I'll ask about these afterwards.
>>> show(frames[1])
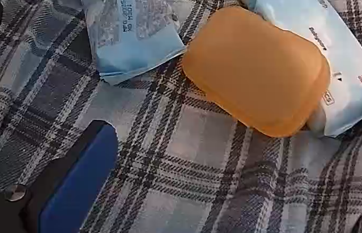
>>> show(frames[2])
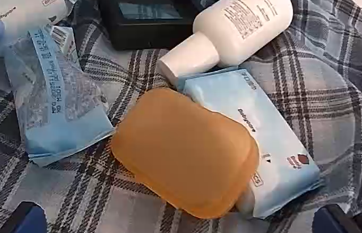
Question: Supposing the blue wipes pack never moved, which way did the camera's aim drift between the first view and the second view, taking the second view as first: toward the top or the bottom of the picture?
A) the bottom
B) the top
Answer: A

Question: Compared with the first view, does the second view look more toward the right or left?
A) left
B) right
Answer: B

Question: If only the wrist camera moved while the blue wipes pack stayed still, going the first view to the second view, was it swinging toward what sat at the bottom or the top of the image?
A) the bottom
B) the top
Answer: B

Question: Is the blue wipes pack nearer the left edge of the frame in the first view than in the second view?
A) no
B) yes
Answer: A

